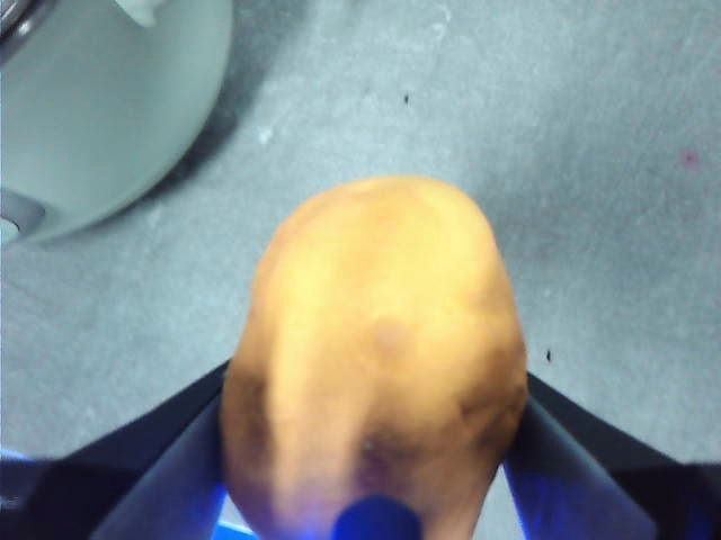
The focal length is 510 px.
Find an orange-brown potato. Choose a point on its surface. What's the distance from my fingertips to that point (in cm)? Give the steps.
Where the fingertips would meet: pixel (369, 366), depth ≈ 13.4 cm
Orange-brown potato: pixel (376, 339), depth ≈ 8.1 cm
Forward = object depth - fingertip depth = 8.1 - 13.4 = -5.3 cm
Right of the fingertips ≈ 0.1 cm
Down from the fingertips ≈ -1.5 cm
Distance = sqrt(forward^2 + right^2 + down^2) = sqrt((-5.3)^2 + 0.1^2 + (-1.5)^2) = 5.5 cm
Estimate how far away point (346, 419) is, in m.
0.078
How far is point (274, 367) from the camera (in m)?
0.083
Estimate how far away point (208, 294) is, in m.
0.298
